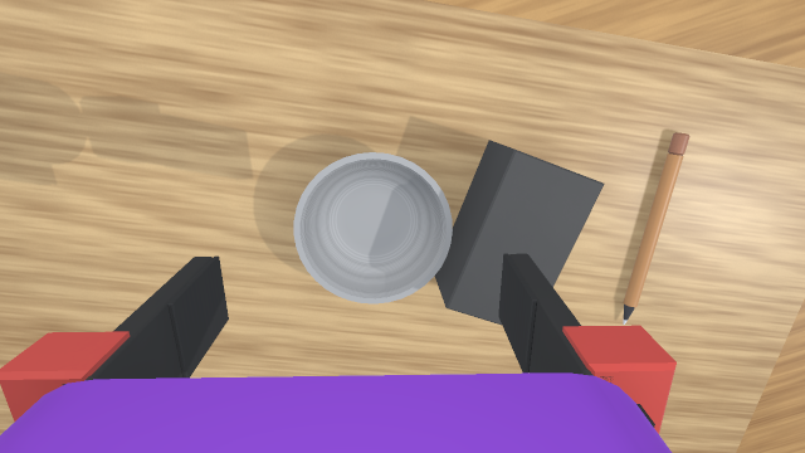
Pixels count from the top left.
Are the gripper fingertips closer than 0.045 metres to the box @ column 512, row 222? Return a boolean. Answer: false
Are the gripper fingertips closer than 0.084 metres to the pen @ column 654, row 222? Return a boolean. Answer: false
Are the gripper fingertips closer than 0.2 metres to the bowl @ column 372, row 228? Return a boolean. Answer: true
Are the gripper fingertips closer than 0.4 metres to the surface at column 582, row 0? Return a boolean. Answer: true
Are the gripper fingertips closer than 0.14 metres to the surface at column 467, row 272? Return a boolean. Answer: true
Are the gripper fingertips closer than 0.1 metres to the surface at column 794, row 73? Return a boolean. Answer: false
